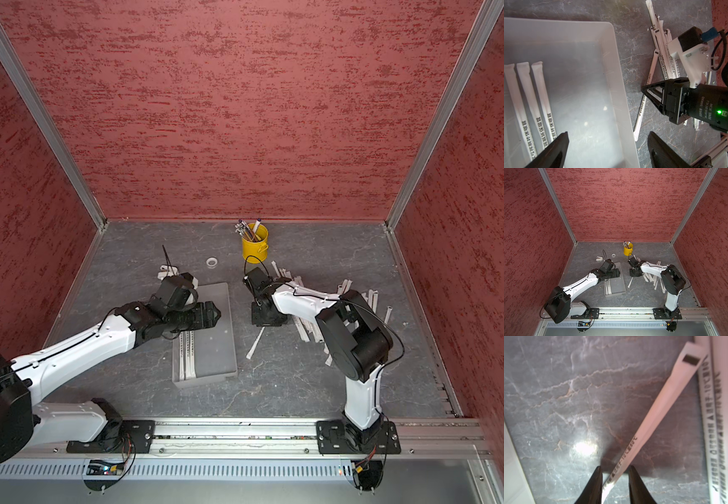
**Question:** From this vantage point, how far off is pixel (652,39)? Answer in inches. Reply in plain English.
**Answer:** Close to 11.7 inches.

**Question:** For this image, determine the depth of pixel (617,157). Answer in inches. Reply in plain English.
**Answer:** I'd estimate 8.4 inches.

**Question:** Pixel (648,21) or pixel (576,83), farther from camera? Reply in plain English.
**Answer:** Pixel (648,21) lies farther out.

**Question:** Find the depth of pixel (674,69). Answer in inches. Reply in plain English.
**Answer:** Close to 13.3 inches.

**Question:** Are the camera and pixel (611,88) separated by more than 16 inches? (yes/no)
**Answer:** No.

